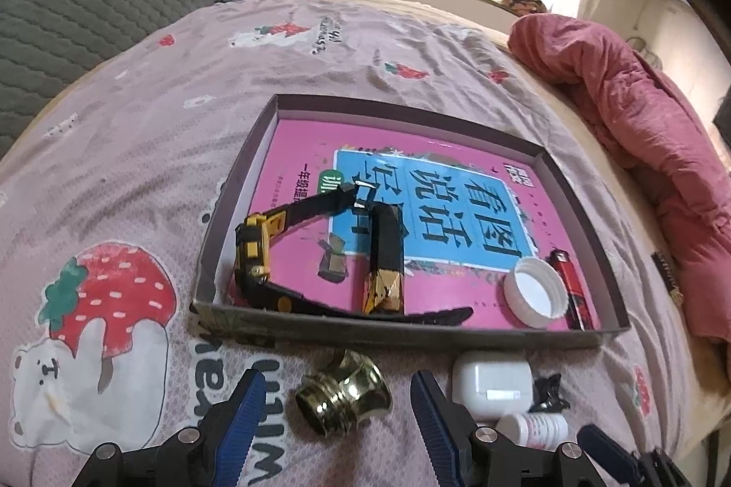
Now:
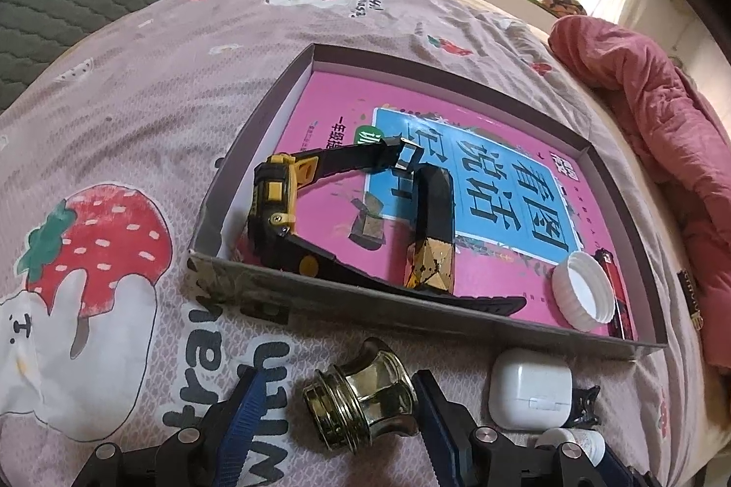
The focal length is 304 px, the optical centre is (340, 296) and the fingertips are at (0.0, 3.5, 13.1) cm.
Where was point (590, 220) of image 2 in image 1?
[546, 223]
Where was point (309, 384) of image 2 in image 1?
[301, 387]
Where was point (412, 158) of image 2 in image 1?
[368, 196]
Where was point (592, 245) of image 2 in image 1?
[547, 247]
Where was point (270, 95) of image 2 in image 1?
[243, 153]
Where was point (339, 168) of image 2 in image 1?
[305, 216]
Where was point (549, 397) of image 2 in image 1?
[508, 389]
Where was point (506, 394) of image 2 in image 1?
[466, 391]
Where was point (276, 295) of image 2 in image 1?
[262, 329]
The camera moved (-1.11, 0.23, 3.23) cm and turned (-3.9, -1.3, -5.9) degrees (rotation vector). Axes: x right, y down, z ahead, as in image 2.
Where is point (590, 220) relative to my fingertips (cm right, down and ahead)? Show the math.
Same point in image 1: (546, 223)
Lens distortion: too large to triangulate
Depth ≈ 18.7 cm
Right of the camera ≈ 21.4 cm
Down from the camera ≈ -6.5 cm
From the fingertips = (right, down, depth) - fingertips = (21.4, -6.5, 18.7) - (0.0, 3.5, 13.1) = (21.4, -10.0, 5.6) cm
Is that point where the fingertips would close? no
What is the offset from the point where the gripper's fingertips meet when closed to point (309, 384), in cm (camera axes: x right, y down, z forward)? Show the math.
Same point in image 1: (301, 387)
Lens distortion: too large to triangulate
Depth ≈ 11.8 cm
Right of the camera = (x - centre x) · depth / focal length = (309 - 340) · 11.8 / 304 = -1.2 cm
Down from the camera = (y - centre y) · depth / focal length = (384 - 296) · 11.8 / 304 = 3.4 cm
From the fingertips = (right, down, depth) - fingertips = (-1.2, 3.4, 11.8) - (0.0, 3.5, 13.1) = (-1.2, -0.1, -1.3) cm
Is that point where the fingertips would close? yes
